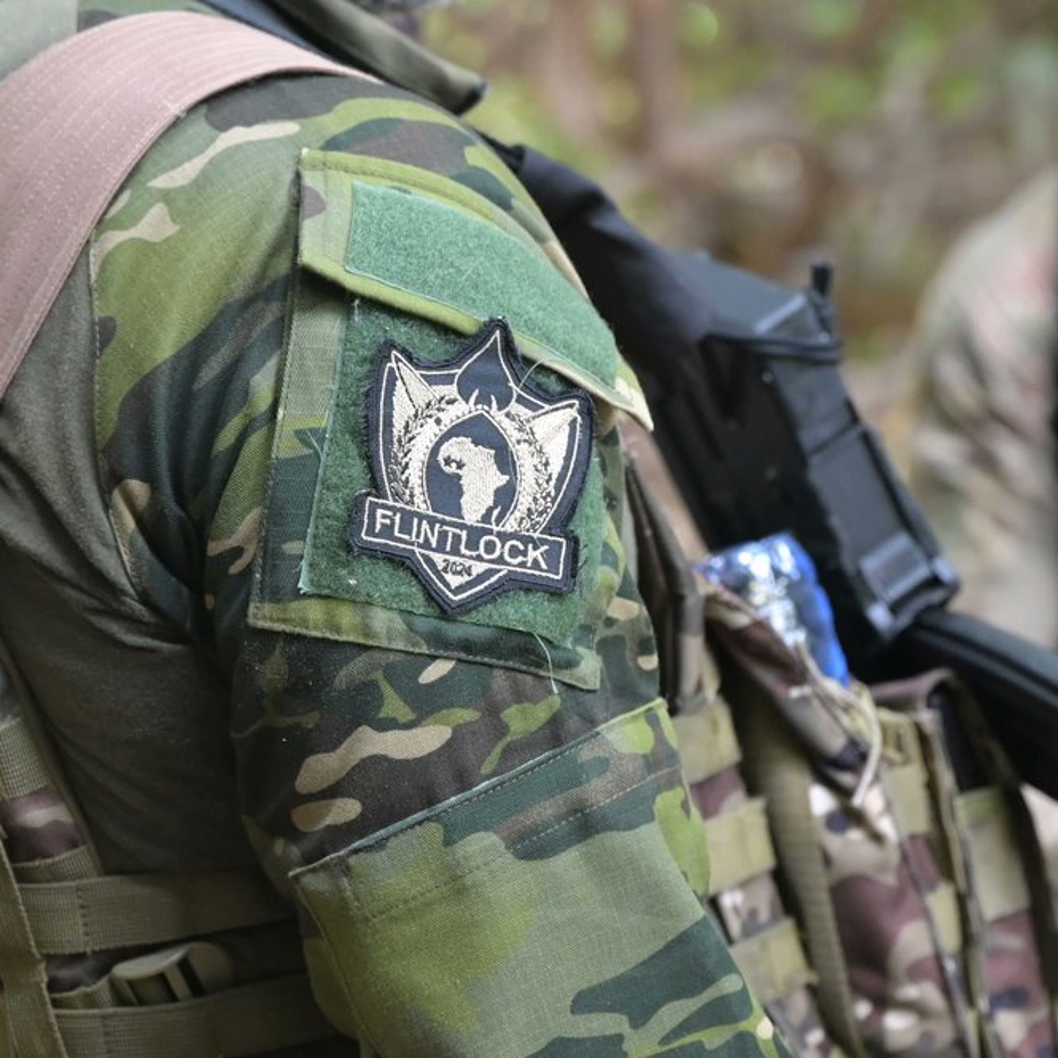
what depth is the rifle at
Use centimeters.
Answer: 122.5 cm
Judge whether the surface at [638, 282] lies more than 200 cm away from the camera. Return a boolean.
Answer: false
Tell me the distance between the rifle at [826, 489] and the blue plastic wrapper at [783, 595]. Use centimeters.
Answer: 7.9 cm
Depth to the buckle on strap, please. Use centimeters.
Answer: 101.2 cm
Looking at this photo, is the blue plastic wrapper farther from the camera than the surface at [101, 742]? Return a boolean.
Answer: true
